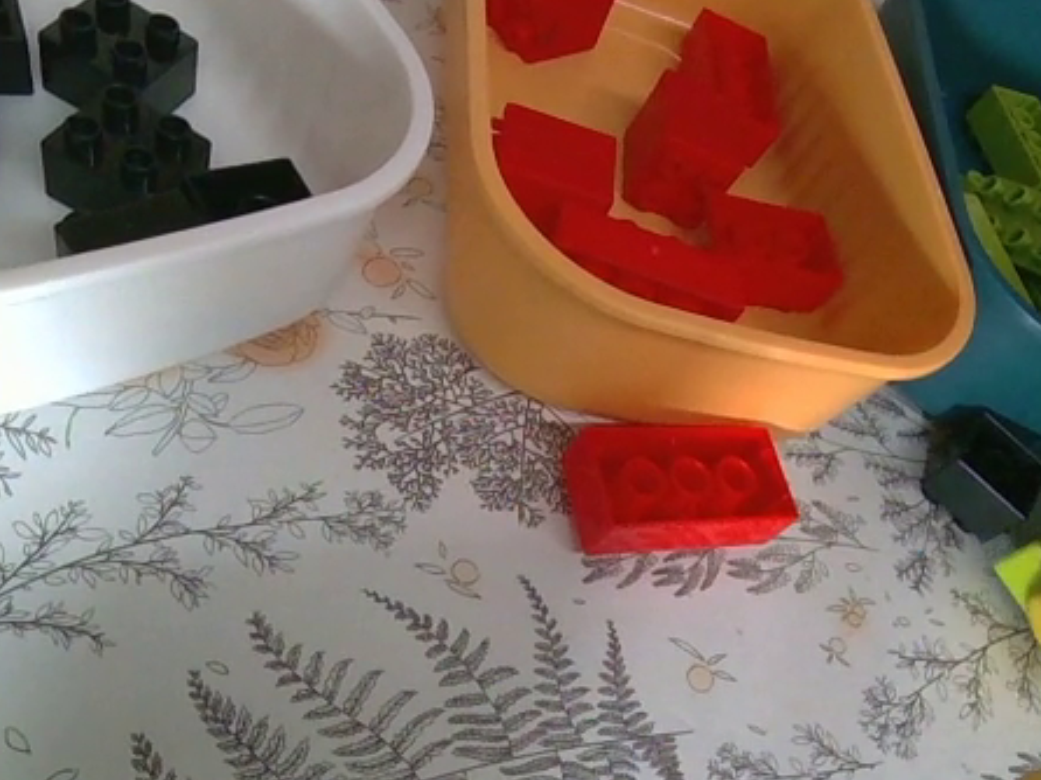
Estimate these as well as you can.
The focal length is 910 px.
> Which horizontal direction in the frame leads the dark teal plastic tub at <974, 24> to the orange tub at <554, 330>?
left
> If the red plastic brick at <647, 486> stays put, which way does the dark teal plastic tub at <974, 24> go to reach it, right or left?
left
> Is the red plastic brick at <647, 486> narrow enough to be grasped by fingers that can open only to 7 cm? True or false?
true
